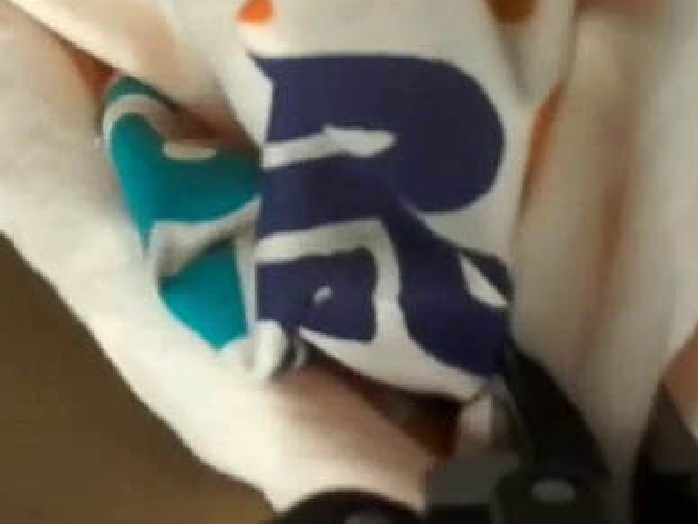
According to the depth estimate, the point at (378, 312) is 15.8 centimetres from the camera.
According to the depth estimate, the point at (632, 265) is 15.8 centimetres from the camera.
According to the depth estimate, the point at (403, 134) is 15.5 centimetres from the camera.
